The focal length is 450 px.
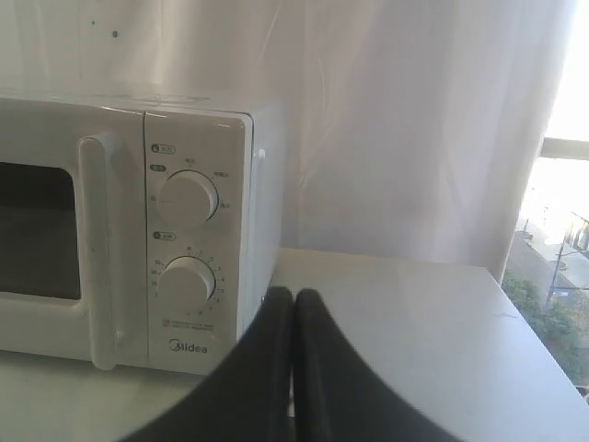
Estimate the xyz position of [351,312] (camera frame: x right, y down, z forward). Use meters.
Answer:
(0.077, 0.147, 0.608)

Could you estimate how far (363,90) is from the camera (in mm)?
752

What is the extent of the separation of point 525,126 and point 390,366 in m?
0.478

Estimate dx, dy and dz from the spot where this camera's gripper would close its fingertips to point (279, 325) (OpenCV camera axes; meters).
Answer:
(-0.002, -0.006, -0.026)

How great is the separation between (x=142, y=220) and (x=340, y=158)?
471 millimetres

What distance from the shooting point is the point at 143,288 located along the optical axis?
1.339 ft

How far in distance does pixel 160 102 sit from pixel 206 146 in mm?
79

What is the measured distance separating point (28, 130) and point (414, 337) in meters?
0.465

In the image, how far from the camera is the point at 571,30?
69.6 cm

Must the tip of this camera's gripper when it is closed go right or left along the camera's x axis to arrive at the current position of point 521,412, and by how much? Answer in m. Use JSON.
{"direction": "right", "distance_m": 0.219}

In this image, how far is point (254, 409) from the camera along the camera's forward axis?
0.216 feet

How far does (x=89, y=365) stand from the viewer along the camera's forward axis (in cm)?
46.8

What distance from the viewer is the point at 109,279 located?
1.324 feet

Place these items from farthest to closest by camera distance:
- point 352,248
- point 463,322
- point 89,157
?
point 352,248 → point 463,322 → point 89,157

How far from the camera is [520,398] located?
18.13 inches

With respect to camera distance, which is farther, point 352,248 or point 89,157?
point 352,248

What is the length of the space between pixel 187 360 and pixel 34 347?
16.0 cm

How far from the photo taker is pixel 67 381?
0.441 m

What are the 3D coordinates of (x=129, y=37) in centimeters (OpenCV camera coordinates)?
(-27.6, -27.8, 76.9)

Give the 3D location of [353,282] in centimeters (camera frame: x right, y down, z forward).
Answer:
(9.4, 12.3, 70.2)

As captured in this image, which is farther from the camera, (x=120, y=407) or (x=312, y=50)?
(x=312, y=50)

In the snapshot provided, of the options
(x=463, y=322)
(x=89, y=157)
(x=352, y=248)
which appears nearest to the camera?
(x=89, y=157)

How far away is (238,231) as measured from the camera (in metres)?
0.383

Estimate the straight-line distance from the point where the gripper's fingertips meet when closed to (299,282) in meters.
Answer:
0.576

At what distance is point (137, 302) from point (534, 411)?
39.2 cm

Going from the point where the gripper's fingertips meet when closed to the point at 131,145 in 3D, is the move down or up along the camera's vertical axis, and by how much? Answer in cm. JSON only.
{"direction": "up", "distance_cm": 7.7}
